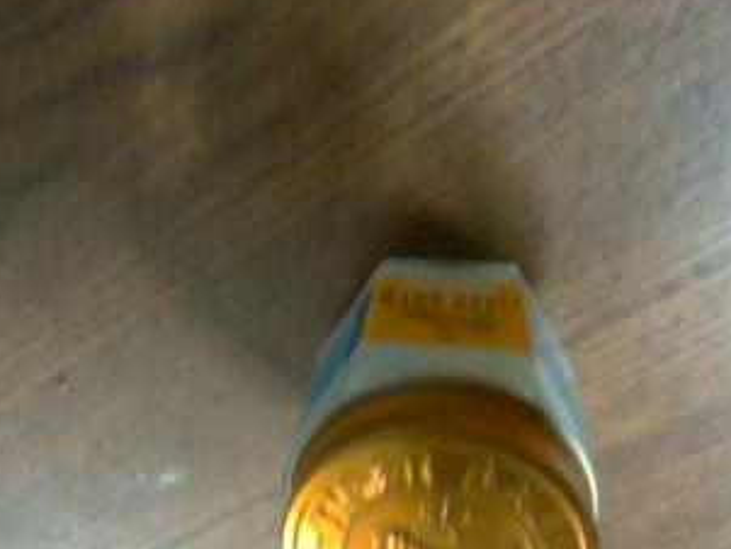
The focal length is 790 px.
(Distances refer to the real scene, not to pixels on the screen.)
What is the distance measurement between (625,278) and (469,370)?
4.7 centimetres

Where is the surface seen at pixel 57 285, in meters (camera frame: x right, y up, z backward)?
(-0.058, -0.002, -0.146)

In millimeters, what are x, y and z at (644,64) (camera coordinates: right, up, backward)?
(42, 32, -120)

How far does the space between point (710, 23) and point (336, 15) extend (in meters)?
0.055

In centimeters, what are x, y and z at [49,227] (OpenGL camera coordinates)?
(-5.7, 0.9, -14.1)

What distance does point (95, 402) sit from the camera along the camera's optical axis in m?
0.156

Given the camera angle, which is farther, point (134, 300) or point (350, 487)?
point (134, 300)

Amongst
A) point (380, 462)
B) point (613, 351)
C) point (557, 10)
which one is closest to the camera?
point (380, 462)

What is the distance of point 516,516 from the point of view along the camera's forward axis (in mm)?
91

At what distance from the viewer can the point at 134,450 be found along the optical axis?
16.0cm

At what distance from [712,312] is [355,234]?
0.062m

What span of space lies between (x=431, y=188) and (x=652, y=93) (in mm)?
37

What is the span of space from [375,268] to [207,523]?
2.75 inches

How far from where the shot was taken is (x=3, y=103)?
0.437 feet

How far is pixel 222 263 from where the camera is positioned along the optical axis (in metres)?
0.141

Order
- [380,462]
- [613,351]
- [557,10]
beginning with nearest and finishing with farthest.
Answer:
[380,462]
[557,10]
[613,351]

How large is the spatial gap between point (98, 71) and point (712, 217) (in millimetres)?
103

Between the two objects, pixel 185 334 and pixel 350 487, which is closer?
pixel 350 487

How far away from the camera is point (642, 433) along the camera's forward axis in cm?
14.5

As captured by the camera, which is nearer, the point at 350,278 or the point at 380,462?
the point at 380,462

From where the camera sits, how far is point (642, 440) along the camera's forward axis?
14.6 centimetres

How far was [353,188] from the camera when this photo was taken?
0.435ft

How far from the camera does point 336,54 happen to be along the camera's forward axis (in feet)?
0.407
